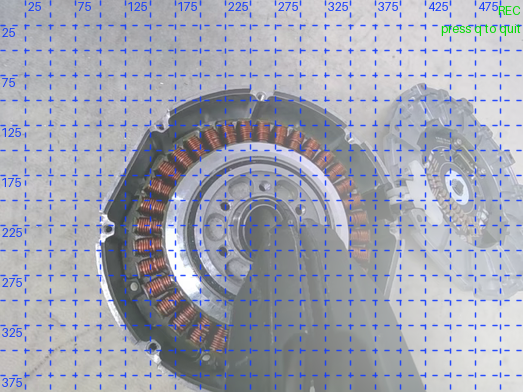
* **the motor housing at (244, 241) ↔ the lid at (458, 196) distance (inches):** 3.3
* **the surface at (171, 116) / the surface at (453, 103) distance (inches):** 4.6
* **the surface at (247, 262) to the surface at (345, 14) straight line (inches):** 4.9
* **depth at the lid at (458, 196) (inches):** 4.8
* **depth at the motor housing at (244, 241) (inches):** 3.9
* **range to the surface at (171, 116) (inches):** 3.6
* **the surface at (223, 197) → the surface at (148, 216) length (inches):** 0.9
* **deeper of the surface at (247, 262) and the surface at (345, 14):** surface at (345, 14)
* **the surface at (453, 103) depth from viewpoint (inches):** 5.3
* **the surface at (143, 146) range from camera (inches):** 3.5
